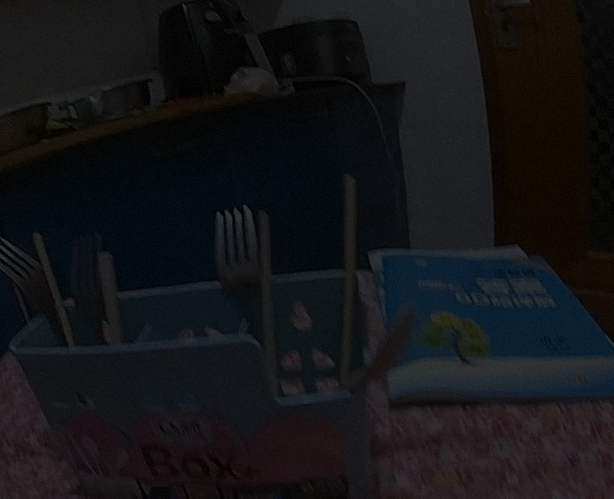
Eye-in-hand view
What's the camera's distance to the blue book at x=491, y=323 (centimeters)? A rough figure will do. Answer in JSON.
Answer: {"value_cm": 41}
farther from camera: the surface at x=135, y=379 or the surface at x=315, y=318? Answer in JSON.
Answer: {"value": "surface at x=315, y=318"}
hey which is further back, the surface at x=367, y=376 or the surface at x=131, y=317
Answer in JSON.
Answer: {"value": "surface at x=131, y=317"}
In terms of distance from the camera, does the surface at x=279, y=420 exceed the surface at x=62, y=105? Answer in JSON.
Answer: {"value": false}
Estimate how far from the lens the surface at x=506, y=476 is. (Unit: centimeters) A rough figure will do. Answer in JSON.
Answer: {"value_cm": 26}
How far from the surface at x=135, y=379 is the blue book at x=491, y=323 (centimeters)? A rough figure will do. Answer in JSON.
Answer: {"value_cm": 30}
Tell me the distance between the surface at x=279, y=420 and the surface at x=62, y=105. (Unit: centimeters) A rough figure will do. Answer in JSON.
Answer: {"value_cm": 113}
